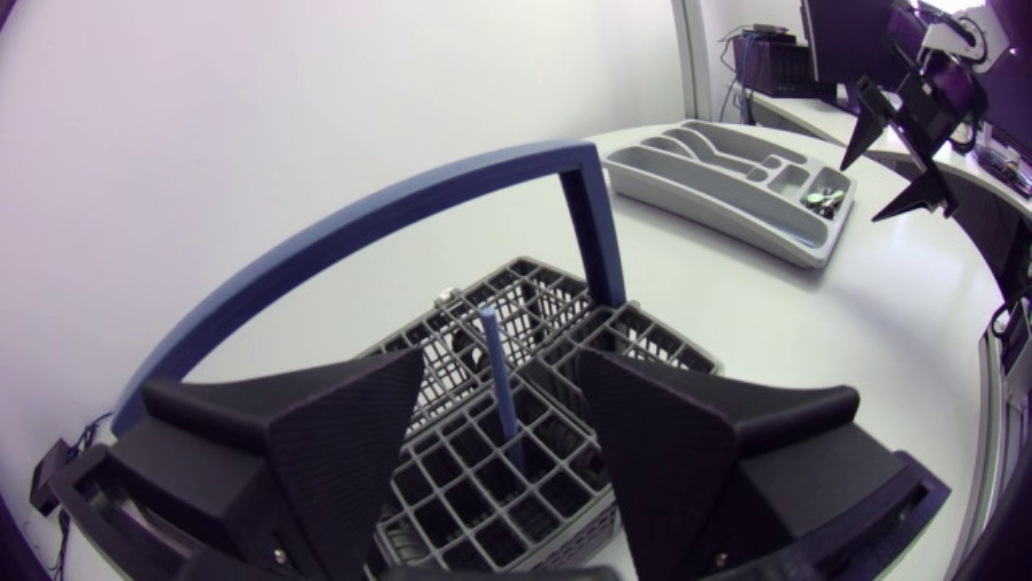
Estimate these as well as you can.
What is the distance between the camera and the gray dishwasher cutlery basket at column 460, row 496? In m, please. 0.120
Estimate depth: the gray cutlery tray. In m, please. 0.393
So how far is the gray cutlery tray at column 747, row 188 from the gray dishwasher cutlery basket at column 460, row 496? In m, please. 0.474
